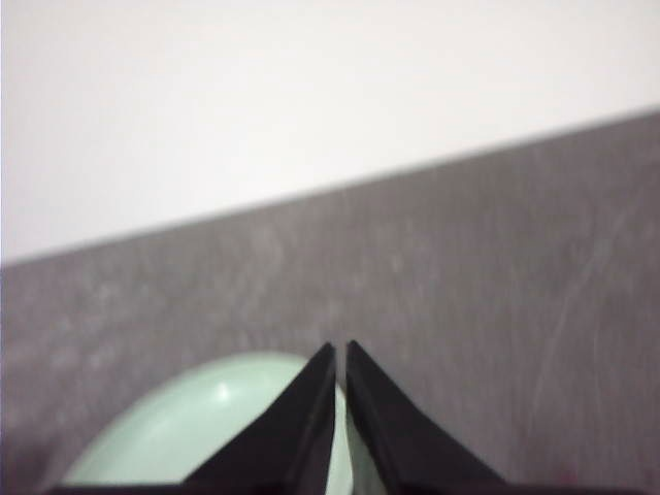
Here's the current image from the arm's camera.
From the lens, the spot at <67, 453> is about 367 mm away.
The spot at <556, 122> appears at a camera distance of 662 mm.
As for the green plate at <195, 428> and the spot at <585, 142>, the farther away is the spot at <585, 142>.
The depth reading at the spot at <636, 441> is 247 mm.
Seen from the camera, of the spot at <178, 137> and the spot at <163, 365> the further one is the spot at <178, 137>.
